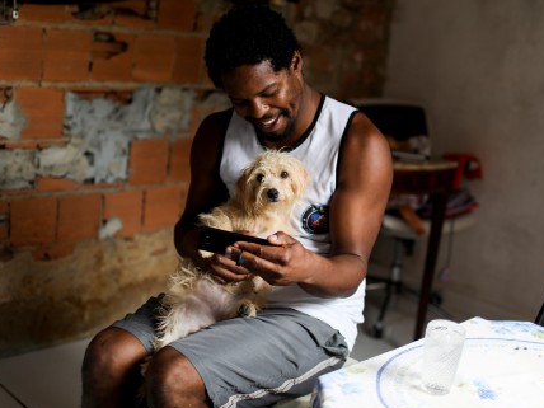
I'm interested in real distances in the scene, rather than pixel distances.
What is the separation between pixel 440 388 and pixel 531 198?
2.30 meters

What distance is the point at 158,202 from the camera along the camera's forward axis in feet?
10.1

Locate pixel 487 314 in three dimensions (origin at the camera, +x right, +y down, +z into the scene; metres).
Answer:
(1.03, 0.53, 3.57)

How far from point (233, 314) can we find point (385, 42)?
248 centimetres

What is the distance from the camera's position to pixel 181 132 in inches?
121

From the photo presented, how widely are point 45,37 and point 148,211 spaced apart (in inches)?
32.4

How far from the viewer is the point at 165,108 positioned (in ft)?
9.85

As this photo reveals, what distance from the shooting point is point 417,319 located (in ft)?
10.7

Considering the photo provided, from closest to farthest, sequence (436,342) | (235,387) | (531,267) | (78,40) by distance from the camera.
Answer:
(436,342) < (235,387) < (78,40) < (531,267)

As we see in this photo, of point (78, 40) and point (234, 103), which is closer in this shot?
point (234, 103)

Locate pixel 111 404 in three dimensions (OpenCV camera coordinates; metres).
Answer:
(-0.37, 0.46, 1.68)

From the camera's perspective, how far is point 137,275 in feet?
10.2

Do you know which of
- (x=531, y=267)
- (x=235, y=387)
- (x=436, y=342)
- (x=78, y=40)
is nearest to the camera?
(x=436, y=342)

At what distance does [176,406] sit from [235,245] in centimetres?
37

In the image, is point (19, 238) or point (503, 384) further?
point (19, 238)

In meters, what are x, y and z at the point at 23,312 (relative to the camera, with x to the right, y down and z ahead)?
(-0.95, 0.41, 2.81)

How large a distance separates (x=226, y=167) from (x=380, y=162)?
41cm

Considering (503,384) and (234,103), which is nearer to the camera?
(503,384)

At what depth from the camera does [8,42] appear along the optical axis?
8.23ft

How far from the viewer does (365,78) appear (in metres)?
3.86

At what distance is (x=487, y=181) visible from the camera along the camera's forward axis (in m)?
3.53

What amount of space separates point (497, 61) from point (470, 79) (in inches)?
6.1

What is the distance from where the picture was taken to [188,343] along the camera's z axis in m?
1.63
